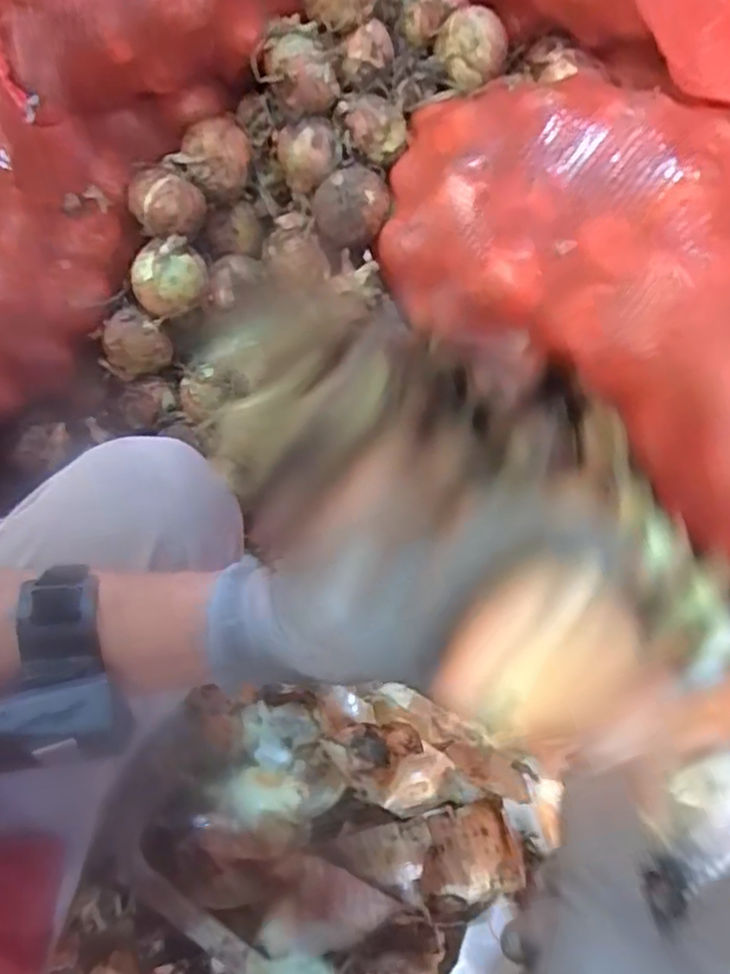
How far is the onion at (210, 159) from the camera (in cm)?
83.8
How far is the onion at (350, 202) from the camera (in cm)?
84.2
